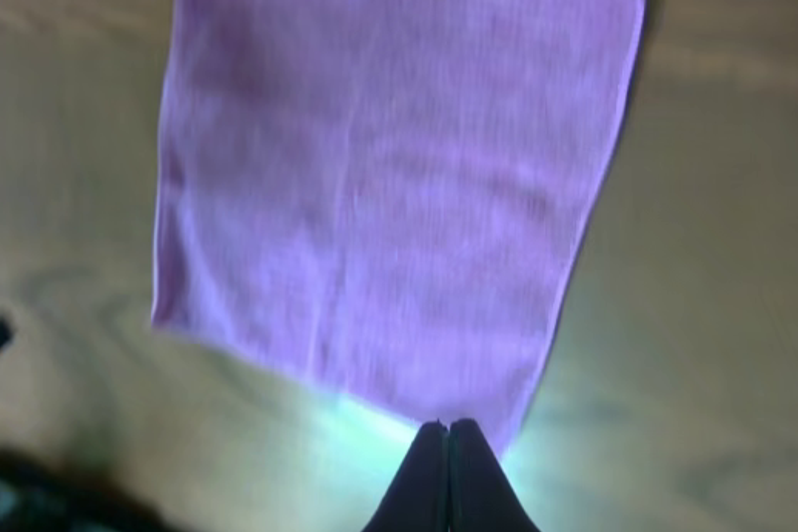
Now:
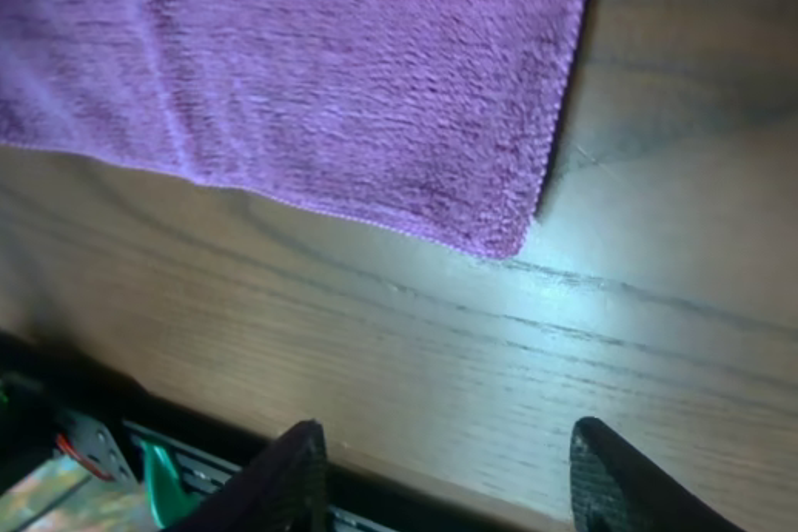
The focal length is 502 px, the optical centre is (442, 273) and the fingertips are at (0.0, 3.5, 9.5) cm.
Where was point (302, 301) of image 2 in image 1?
[352, 469]
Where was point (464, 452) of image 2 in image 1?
out of view
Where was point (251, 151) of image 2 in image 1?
[357, 378]
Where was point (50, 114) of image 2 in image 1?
[216, 321]
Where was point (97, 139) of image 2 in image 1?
[246, 344]
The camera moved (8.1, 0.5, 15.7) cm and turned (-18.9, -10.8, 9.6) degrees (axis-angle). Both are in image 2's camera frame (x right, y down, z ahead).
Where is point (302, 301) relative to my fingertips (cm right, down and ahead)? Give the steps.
In image 1: (352, 469)
Lens distortion: small
Without the rotation = (352, 469) rotated by (18.9, 10.8, -9.6) degrees = (469, 297)
Parallax in x = 469 - 302 = 167 px
Pixels from centre = 469 - 442 = 27 px
Depth = (focal length × move right - pixels from centre × move ahead) / parallax = (502 × 8.1 - 27 × 15.7) / 167 = (4066.2 - 423.9) / 167 = 3642.3 / 167 = 21.8 cm
Right of the camera = (x - centre x) × depth / focal length = (302 - 442) × 21.8 / 502 = -6.1 cm
Down from the camera = (y - centre y) × depth / focal length = (301 - 273) × 21.8 / 502 = 1.2 cm
From the fingertips = (right, down, depth) - fingertips = (-6.1, 1.2, 21.8) - (0.0, 3.5, 9.5) = (-6.1, -2.3, 12.3) cm
Between the fingers? no
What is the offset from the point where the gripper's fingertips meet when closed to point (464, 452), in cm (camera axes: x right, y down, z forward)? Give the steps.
In image 1: out of view, so can't triangulate
Estimated depth ≈ 22.3 cm
Right of the camera = (x - centre x) × depth / focal length = (464 - 442) × 22.3 / 502 = 1.0 cm
Down from the camera = (y - centre y) × depth / focal length = (452 - 273) × 22.3 / 502 = 8.0 cm
From the fingertips = (right, down, depth) - fingertips = (1.0, 8.0, 22.3) - (0.0, 3.5, 9.5) = (1.0, 4.5, 12.8) cm
Between the fingers? no
